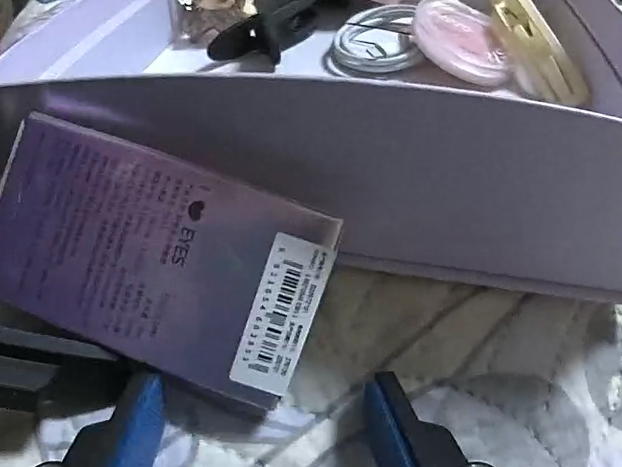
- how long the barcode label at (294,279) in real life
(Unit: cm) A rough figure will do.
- 4 cm
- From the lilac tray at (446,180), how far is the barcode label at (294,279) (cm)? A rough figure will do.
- 4 cm
